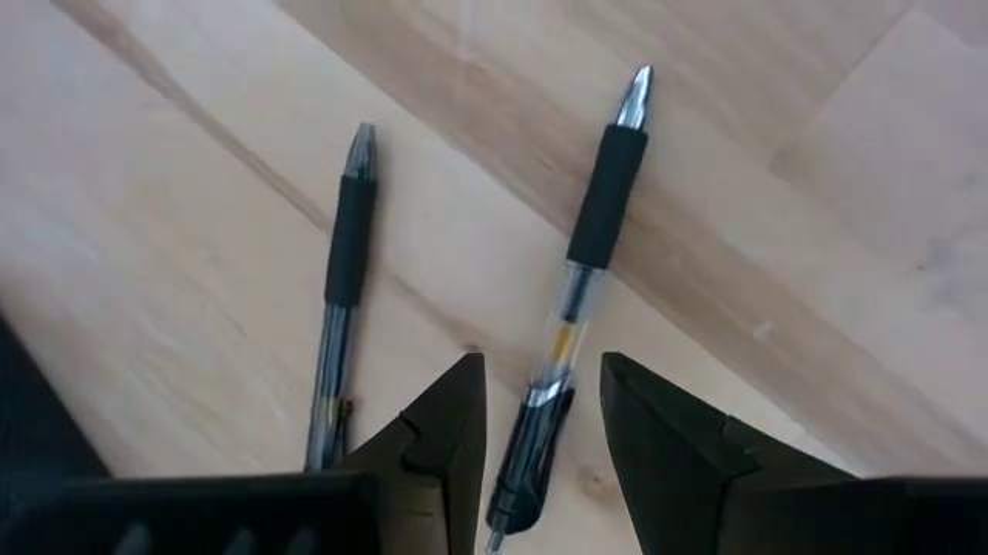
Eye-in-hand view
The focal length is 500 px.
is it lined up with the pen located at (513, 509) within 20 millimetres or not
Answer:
no
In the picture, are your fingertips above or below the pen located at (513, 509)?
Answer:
above
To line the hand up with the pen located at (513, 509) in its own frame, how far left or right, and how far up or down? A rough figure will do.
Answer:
1 centimetre to the left, then 6 centimetres down
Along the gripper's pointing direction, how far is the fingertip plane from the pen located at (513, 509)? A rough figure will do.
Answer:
2 centimetres
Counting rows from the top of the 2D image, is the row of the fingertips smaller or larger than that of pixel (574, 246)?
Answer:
larger
